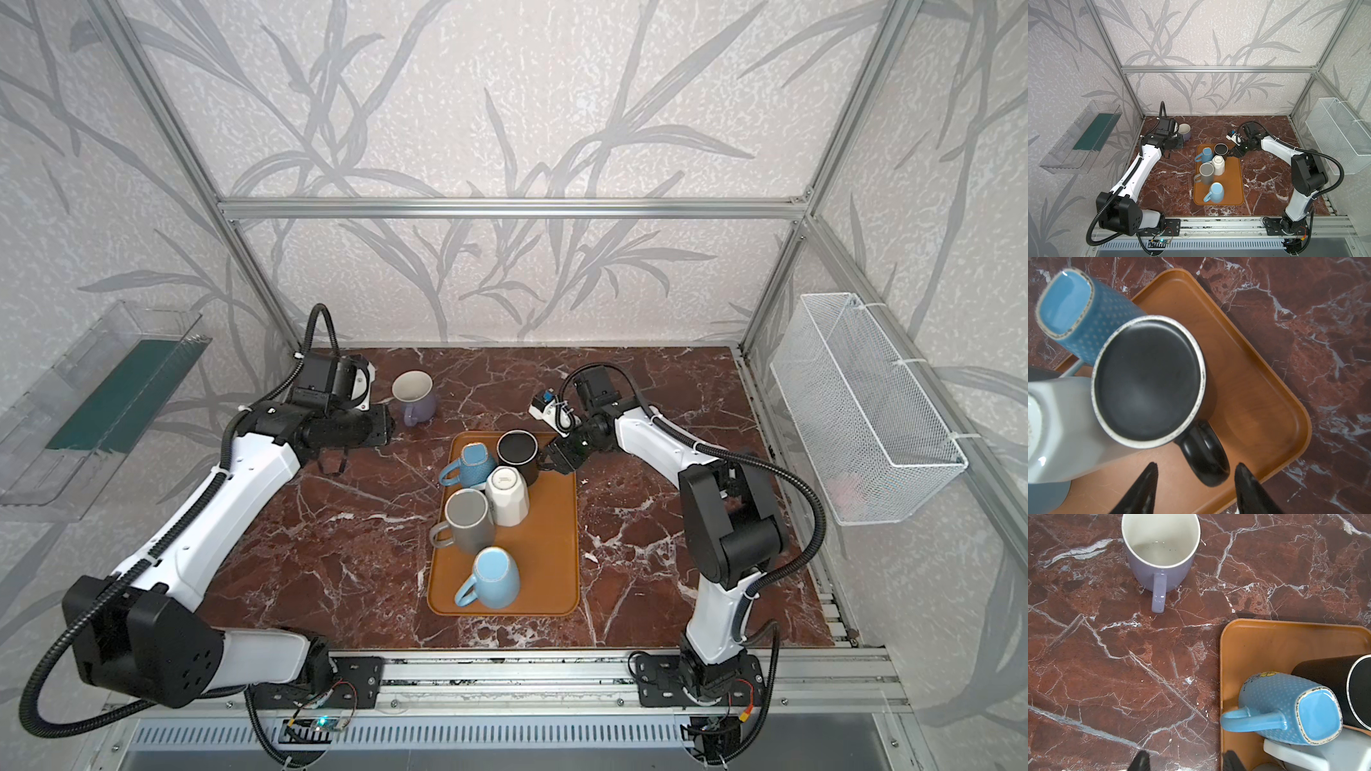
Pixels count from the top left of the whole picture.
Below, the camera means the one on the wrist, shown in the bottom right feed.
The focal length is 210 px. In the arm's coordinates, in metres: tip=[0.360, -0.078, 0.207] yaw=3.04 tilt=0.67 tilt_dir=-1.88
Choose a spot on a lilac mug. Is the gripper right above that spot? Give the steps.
Lilac mug: at (1160, 541)
Where the gripper would land: (1160, 713)
Gap right in the picture ~ -0.006 m
Gap up in the picture ~ 0.230 m
Picture right, in the arm's axes = (cos(yaw), sin(yaw)) = (cos(3.04), sin(3.04)) = (-0.995, 0.101)
Picture up, in the arm's axes = (-sin(yaw), cos(yaw)) = (-0.101, -0.995)
Move = gap right * picture right + gap up * picture up = -0.006 * (-0.995, 0.101) + 0.230 * (-0.101, -0.995) = (-0.017, -0.229) m
New position = tip + move = (0.360, -0.078) + (-0.017, -0.229) = (0.343, -0.307) m
Distance to move = sqrt((-0.017)**2 + (-0.229)**2) = 0.230 m
Lined up (within 0.02 m)? 0.230 >= 0.02, so no
